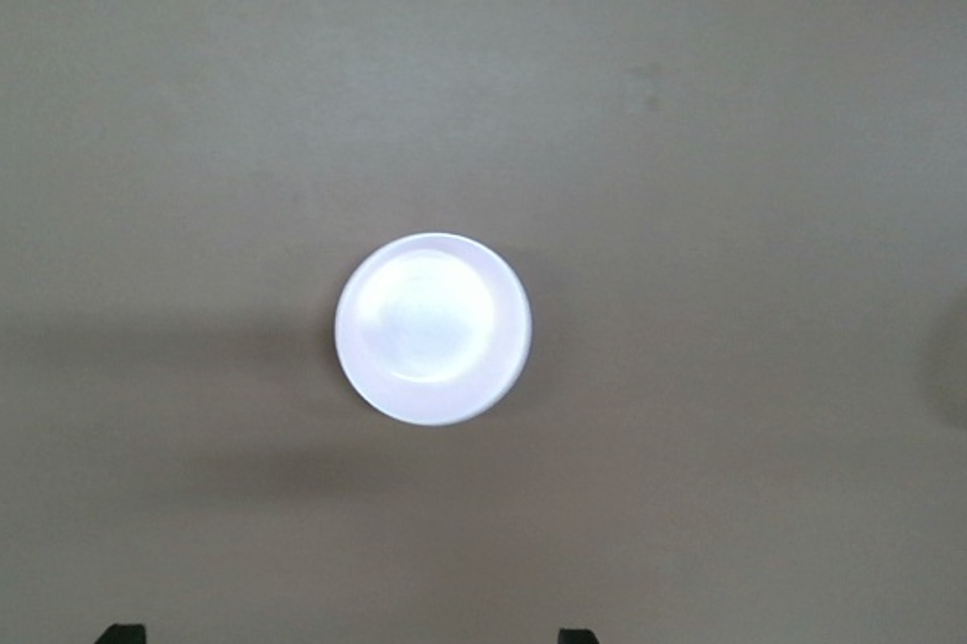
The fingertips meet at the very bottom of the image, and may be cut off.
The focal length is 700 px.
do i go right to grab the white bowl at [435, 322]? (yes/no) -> yes
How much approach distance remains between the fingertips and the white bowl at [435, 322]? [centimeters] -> 30.8 centimeters
